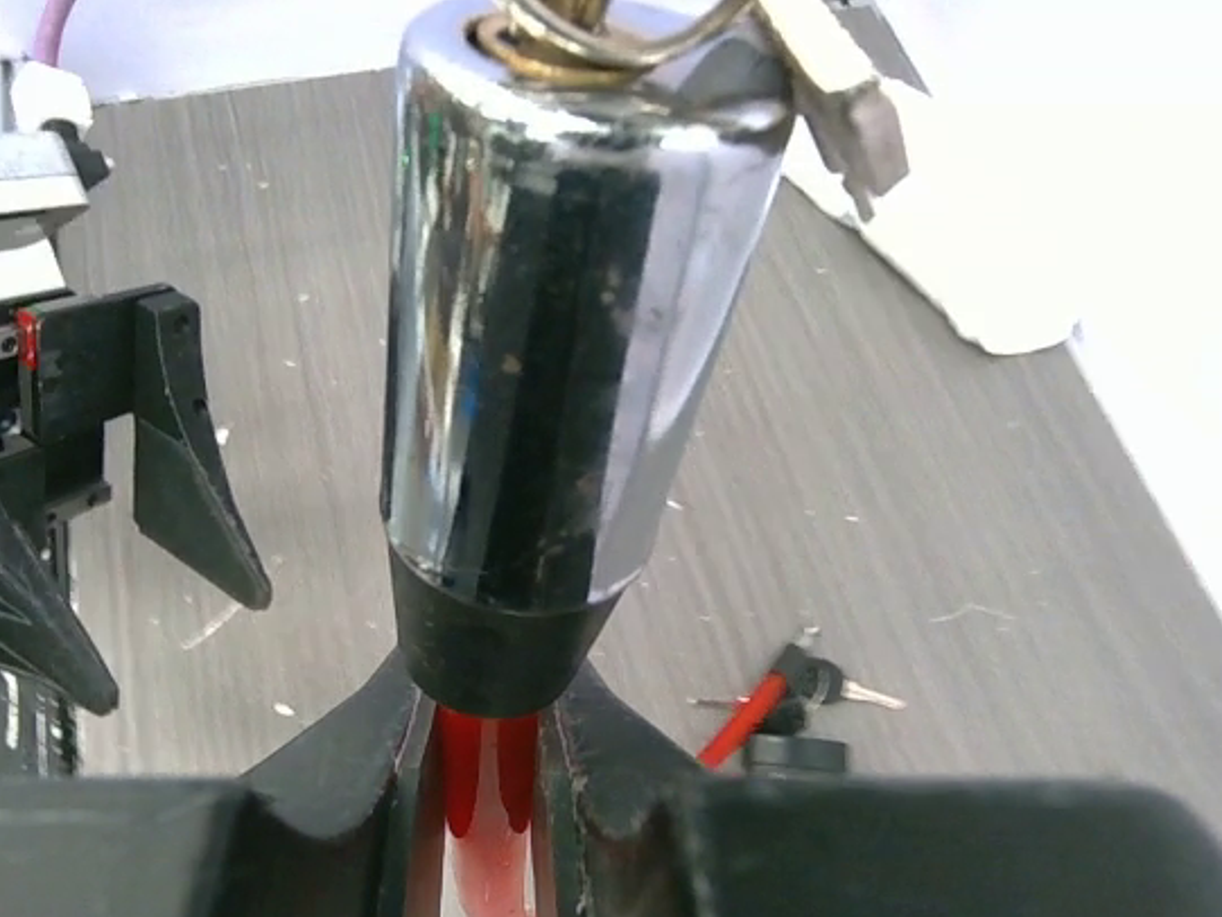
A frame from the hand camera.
the silver cylinder at column 577, row 226 span across - 0.024 m
distance from camera to the key at column 843, row 102 - 0.050 m
straight-line distance the key at column 843, row 102 to the silver cylinder at column 577, row 226 - 0.017 m
lens-to-silver cylinder at column 577, row 226 distance - 0.052 m
